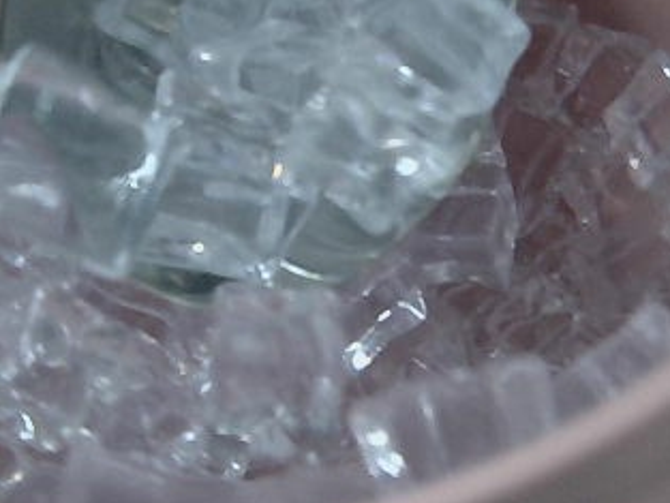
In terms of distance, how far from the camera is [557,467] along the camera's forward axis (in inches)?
4.37

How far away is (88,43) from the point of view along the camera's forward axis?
0.204 meters

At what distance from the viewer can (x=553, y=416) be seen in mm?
147

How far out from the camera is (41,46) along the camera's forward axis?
196 mm

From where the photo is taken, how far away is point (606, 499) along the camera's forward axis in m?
0.122

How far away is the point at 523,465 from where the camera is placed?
0.111 m

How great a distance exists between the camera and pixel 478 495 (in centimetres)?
11.0

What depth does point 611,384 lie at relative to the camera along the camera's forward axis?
0.152m

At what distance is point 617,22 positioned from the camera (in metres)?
0.235
